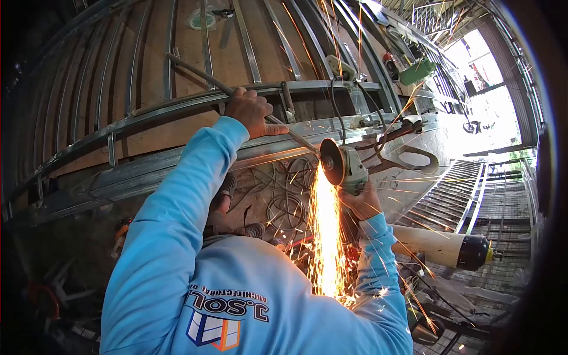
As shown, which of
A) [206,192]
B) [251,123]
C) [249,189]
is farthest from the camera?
[249,189]

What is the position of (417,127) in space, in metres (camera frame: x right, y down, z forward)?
(0.460, -0.138, 0.437)

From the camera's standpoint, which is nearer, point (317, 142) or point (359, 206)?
point (359, 206)

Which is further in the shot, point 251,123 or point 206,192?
point 251,123

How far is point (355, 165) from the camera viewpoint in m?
0.361

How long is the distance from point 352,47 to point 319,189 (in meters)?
0.693

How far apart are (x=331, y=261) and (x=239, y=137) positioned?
0.487 meters

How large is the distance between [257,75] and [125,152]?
17.54 inches

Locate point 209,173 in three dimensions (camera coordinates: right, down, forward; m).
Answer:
(-0.108, 0.004, 0.295)

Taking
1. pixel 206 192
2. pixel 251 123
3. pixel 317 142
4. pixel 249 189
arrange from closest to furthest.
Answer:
1. pixel 206 192
2. pixel 251 123
3. pixel 317 142
4. pixel 249 189

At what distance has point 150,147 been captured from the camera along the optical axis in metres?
0.437

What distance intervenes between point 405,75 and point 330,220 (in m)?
0.889

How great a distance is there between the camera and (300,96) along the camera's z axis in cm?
62.2

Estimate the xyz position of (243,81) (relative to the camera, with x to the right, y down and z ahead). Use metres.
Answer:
(-0.092, -0.273, 0.506)

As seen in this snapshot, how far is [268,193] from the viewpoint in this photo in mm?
1254

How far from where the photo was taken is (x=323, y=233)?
50.7 cm

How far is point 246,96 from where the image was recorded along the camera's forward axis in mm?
366

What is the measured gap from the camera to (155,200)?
0.227 metres

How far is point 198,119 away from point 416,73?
1.031 m

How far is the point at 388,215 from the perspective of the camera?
1.502 meters

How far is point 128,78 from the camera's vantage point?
331 millimetres

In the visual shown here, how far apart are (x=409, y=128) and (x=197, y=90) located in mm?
674
